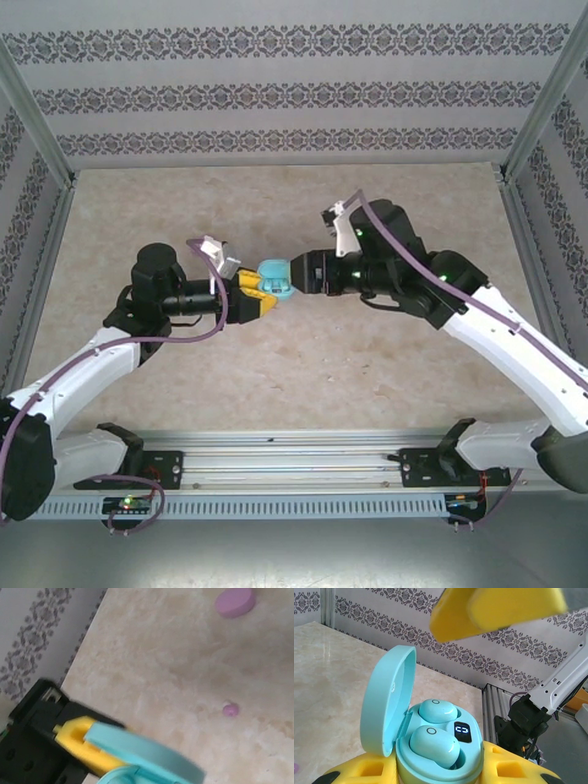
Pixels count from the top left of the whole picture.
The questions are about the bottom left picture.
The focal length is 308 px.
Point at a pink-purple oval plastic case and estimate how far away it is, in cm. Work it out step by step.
Pixel: (235, 600)
Opposite edges: (216, 610), (254, 593)
Span in the image = sqrt((254 - 216)^2 + (610 - 593)^2) = 42 px
True span ≈ 6.1 cm
Distance from the camera = focal length * true span / span in the image = 308 * 6.1 / 42 = 44.7 cm
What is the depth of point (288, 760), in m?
0.370
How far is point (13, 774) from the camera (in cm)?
17.4
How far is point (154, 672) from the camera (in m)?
0.538
